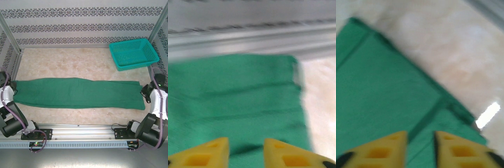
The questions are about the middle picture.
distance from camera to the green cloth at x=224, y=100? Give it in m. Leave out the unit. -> 0.173
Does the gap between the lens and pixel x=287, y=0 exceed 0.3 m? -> No
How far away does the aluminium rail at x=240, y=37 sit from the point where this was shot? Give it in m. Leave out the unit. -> 0.246
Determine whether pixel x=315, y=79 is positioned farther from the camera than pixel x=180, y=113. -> Yes
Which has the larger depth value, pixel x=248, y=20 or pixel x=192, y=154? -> pixel x=248, y=20
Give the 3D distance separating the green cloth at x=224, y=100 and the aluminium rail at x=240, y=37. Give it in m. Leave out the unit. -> 0.117
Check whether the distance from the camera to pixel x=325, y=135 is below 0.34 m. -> Yes
